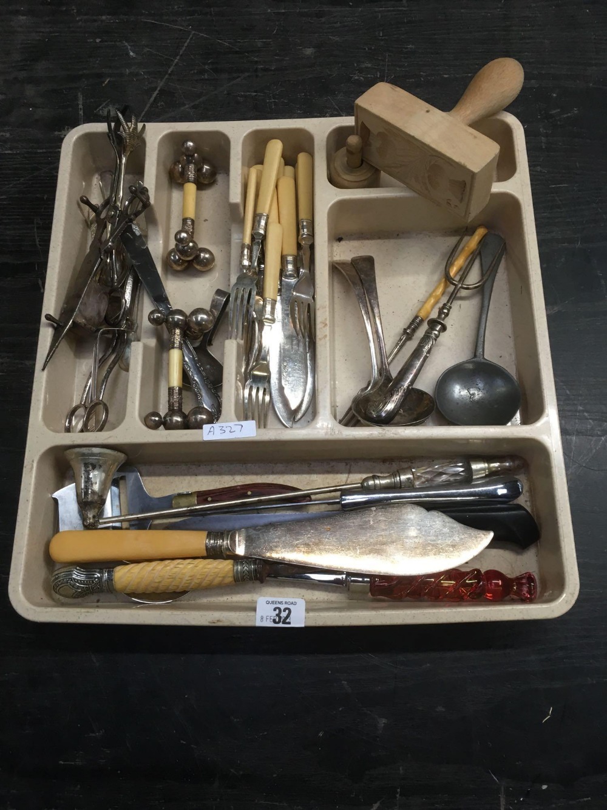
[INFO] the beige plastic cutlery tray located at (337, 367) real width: 38.2 cm
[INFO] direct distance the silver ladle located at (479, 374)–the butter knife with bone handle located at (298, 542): 19.1 cm
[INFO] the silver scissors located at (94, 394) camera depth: 63.2 cm
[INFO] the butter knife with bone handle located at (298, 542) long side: 30.1 cm
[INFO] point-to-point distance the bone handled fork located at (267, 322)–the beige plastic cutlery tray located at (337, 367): 6.7 cm
